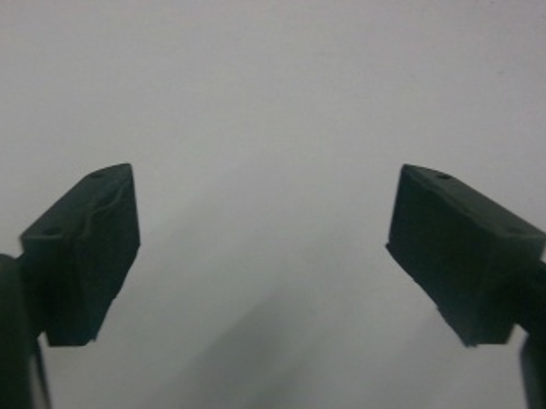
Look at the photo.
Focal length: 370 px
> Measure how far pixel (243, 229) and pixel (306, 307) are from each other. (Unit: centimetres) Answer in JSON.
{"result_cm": 4.3}
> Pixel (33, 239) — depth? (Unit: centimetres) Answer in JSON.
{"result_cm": 6.8}
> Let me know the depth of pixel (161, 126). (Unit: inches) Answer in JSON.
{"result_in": 7.9}
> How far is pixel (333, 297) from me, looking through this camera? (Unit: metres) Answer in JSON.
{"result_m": 0.142}
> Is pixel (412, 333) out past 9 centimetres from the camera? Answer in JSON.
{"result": true}
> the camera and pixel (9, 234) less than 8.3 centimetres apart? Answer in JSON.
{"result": false}
